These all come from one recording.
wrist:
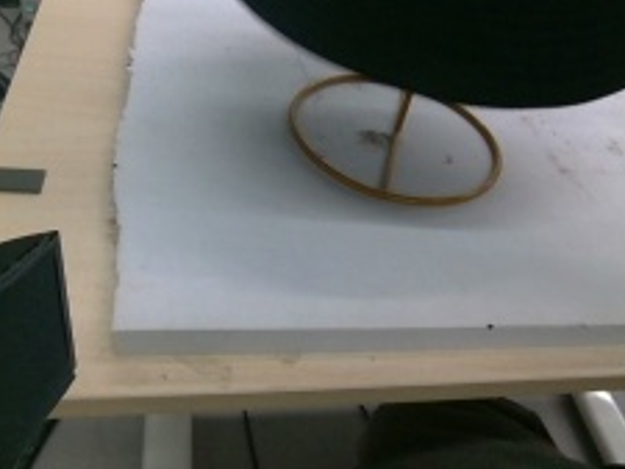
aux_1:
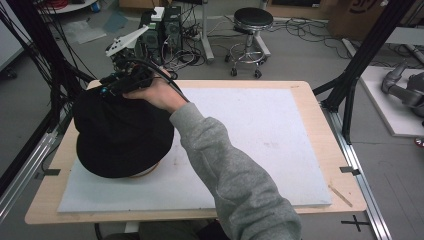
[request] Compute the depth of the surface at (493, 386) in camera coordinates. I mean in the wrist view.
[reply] 326mm.
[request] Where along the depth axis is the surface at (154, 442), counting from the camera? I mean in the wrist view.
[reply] 812mm.
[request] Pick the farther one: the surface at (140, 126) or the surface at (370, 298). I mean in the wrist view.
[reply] The surface at (140, 126).
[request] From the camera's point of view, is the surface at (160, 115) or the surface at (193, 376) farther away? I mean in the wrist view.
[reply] The surface at (160, 115).
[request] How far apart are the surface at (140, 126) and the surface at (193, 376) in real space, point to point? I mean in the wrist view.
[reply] 182mm.
